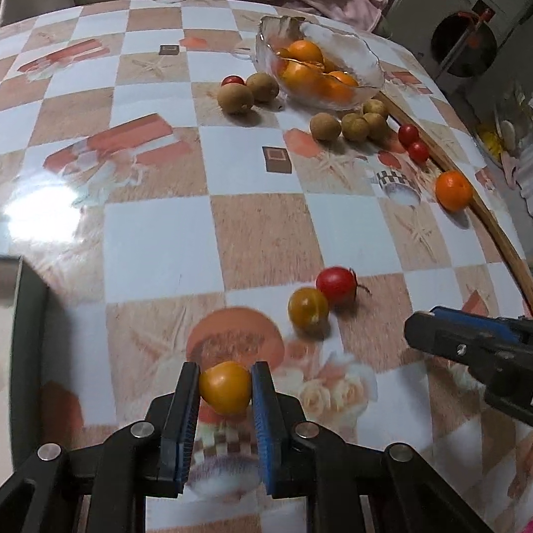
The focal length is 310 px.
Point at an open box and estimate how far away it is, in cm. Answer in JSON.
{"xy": [29, 300], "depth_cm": 12.9}
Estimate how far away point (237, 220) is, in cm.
18.5
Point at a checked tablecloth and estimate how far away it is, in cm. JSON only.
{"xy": [252, 230], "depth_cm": 18.5}
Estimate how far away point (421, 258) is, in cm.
20.4
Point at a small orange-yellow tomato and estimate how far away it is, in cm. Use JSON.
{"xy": [225, 386], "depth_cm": 10.6}
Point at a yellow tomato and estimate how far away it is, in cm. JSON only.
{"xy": [307, 309], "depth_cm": 15.5}
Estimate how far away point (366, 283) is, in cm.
18.8
